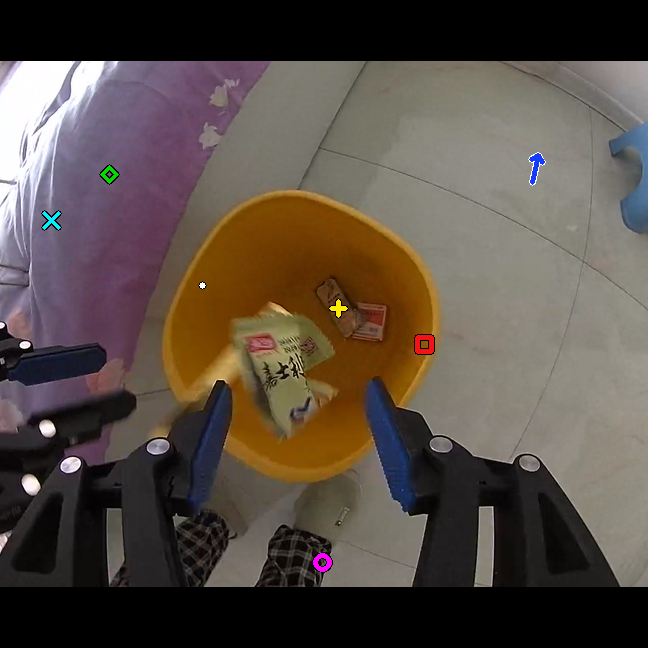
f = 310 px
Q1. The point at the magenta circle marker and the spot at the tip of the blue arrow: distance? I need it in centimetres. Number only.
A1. 96.6

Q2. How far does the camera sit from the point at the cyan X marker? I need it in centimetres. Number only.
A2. 18.3

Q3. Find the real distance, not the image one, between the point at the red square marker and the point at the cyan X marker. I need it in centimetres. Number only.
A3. 32.9

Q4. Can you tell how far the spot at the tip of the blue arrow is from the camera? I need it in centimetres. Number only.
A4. 52.3

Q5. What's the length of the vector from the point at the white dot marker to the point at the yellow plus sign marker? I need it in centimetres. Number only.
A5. 21.3

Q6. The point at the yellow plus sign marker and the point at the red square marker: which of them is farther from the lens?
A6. point at the yellow plus sign marker

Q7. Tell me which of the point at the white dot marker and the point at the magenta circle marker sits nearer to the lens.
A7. point at the white dot marker

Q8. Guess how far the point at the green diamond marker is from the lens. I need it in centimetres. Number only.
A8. 20.2

